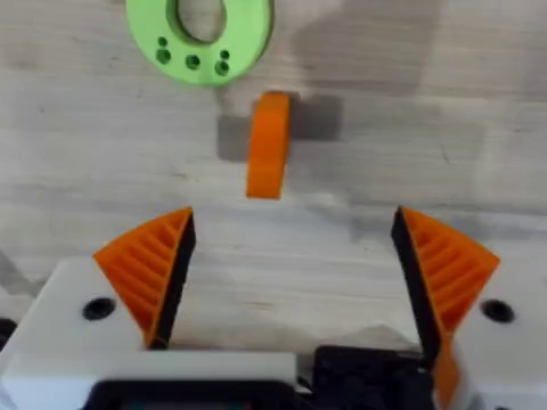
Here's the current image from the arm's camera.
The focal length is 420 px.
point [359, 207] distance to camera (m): 0.331
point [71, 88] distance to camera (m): 0.306
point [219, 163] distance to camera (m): 0.324
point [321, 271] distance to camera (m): 0.363
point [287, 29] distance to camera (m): 0.274
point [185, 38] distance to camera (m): 0.271
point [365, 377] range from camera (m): 0.401
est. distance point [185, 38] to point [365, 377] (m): 0.337
